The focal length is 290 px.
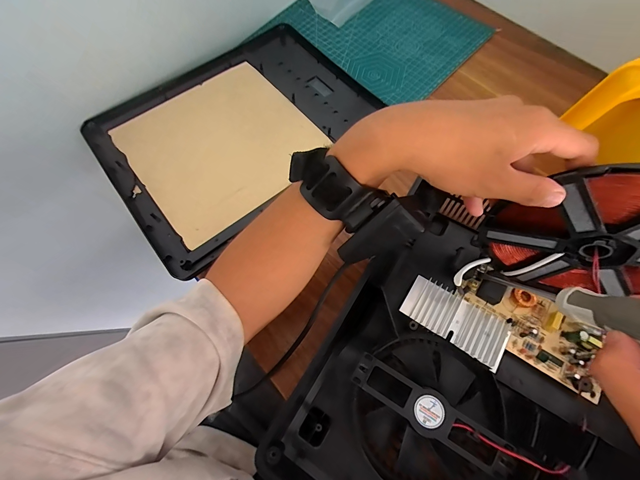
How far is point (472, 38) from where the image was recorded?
437mm

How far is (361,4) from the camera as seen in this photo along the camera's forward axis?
1.592 ft

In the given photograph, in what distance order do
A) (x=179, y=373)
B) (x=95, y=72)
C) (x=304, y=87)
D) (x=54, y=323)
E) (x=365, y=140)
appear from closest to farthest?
(x=365, y=140) → (x=179, y=373) → (x=95, y=72) → (x=304, y=87) → (x=54, y=323)

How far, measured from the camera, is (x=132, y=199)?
35.4 cm

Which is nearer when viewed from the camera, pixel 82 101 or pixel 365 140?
pixel 365 140

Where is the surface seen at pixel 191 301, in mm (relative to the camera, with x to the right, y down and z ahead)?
(-110, 53, 244)

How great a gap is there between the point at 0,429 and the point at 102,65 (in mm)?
384

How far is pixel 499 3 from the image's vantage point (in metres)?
0.45

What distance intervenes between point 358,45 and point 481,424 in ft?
1.72

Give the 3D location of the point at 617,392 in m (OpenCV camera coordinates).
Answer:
(0.152, 0.078, 0.146)

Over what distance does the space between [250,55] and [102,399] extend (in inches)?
18.74

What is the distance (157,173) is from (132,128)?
10.0 centimetres

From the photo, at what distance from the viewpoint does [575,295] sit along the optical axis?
19.2cm

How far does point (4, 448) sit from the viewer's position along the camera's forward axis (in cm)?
14.7

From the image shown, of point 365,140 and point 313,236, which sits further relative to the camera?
point 313,236

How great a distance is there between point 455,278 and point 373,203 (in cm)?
12.0

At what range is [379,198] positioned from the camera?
0.676 ft

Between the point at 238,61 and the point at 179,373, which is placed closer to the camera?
the point at 179,373

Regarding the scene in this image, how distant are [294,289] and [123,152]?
31.5 cm

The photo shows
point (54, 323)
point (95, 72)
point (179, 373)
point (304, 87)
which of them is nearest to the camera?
point (179, 373)

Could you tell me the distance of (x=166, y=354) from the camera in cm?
20.7

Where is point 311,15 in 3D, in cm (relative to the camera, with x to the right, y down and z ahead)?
(-1.4, -38.0, 48.2)

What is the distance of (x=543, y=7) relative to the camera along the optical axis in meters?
0.43
